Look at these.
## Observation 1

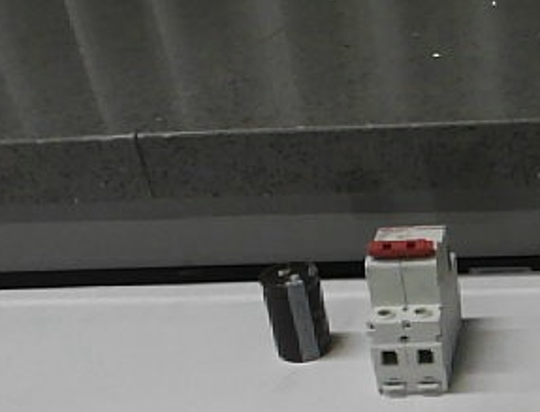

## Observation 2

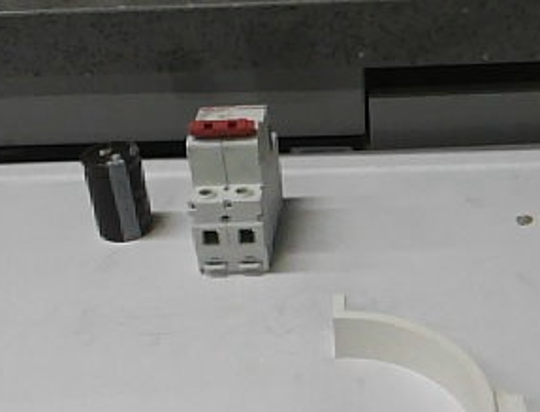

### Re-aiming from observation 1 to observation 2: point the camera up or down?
Down.

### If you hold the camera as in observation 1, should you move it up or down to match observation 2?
Down.

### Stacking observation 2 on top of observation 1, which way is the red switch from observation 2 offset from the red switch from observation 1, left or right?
Left.

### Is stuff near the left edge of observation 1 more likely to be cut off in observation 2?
Yes.

